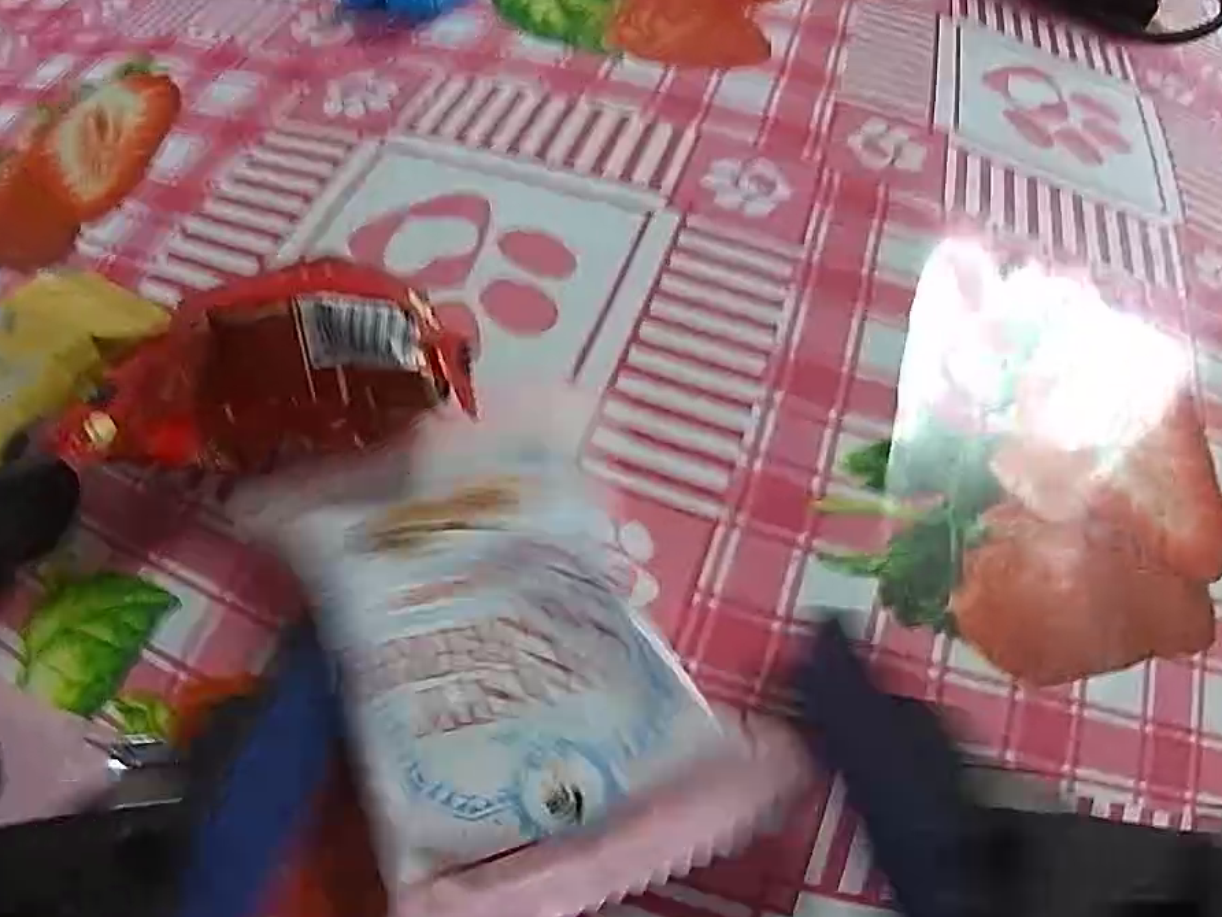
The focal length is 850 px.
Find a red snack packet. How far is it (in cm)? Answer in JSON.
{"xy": [307, 359], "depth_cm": 11.8}
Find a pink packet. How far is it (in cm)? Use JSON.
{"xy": [544, 768], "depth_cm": 9.6}
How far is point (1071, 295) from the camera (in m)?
0.16
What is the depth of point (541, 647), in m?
0.10
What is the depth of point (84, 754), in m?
0.10
